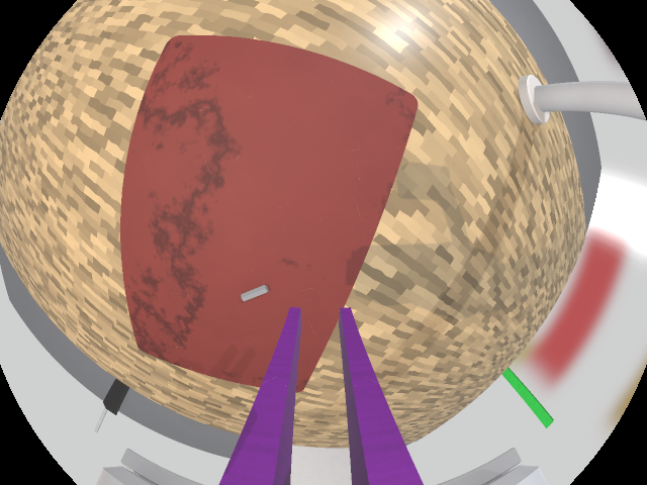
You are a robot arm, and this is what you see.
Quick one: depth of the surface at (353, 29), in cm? 14.7 cm
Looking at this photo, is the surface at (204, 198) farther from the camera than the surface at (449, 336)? No
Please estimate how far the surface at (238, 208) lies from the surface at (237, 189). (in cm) 1.9 cm
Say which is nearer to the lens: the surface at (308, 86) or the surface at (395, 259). The surface at (308, 86)
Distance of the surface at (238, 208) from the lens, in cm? 19.4 cm
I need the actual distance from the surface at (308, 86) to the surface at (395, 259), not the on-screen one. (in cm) 20.6 cm
